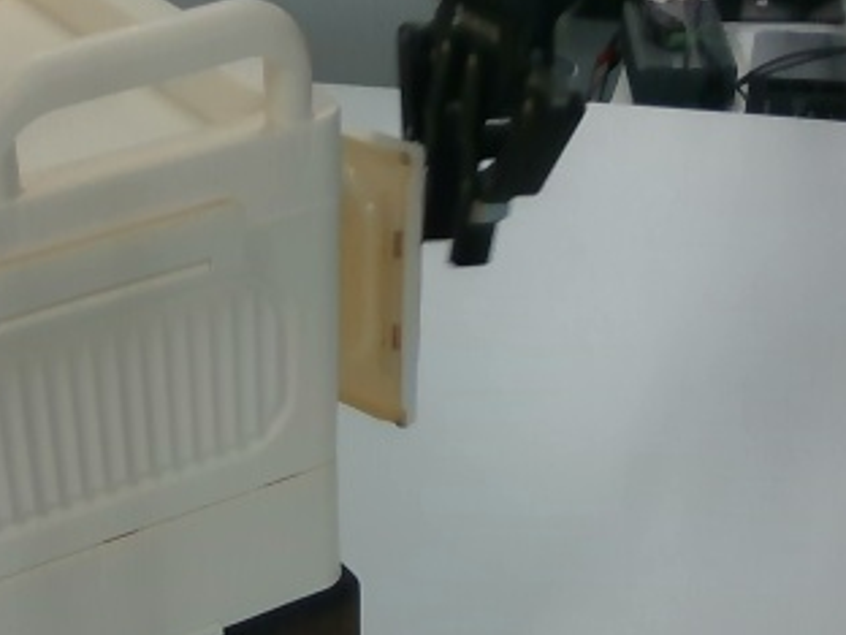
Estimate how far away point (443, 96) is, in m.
0.806
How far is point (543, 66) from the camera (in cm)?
75.7
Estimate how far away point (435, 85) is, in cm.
80.8
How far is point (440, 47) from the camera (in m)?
0.795
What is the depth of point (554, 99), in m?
0.744
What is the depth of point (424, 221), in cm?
84.5
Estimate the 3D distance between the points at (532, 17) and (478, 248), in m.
0.116
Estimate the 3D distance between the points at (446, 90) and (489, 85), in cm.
3.4
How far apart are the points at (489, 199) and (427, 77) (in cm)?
8.1
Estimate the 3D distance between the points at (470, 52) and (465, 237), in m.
0.090
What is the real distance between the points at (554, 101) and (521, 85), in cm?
3.3
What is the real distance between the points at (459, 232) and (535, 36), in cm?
10.3
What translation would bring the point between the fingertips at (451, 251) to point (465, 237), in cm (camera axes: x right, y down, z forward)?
0.3, -0.2, -2.5
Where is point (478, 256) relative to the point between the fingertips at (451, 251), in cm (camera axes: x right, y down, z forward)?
1.0, 0.7, -2.3
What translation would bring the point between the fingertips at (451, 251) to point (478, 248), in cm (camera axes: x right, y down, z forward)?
0.9, 0.3, -2.6
